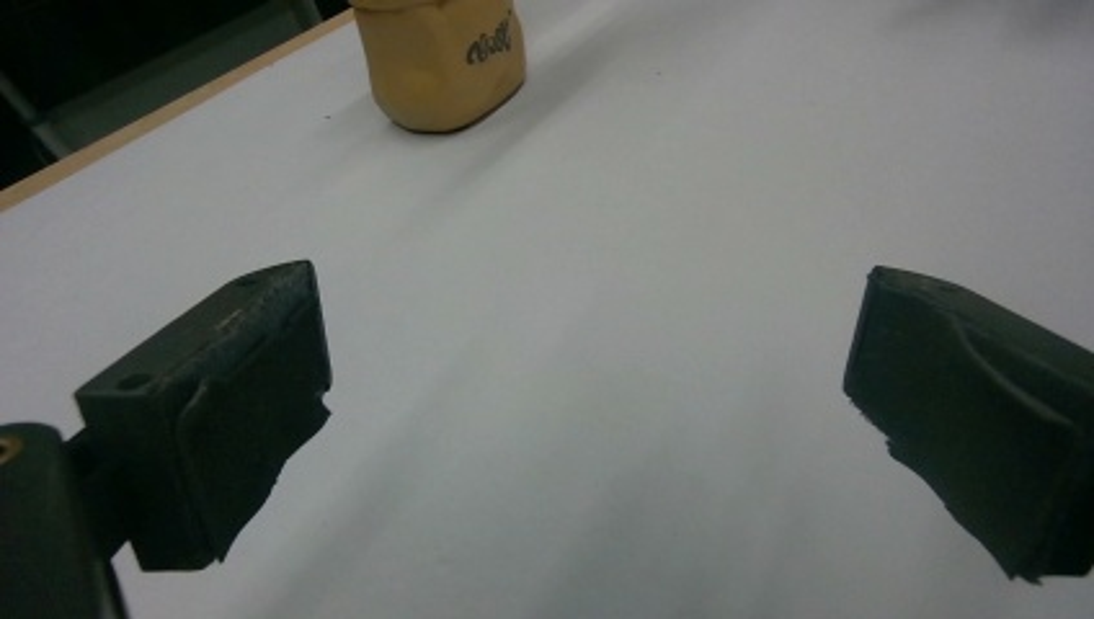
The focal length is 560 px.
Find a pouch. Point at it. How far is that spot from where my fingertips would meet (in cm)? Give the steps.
Where the fingertips would meet: at (597, 319), depth ≈ 11.2 cm
Pouch: at (439, 60), depth ≈ 25.7 cm
Forward = object depth − fingertip depth = 25.7 − 11.2 = 14.5 cm
Right of the fingertips ≈ -5.9 cm
Down from the fingertips ≈ -11.7 cm
Straight-line distance = √(forward² + right² + down²) = √(14.5² + (-5.9)² + (-11.7)²) = 19.5 cm
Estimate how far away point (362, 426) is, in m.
0.168
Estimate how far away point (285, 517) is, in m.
0.151
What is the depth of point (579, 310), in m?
0.185
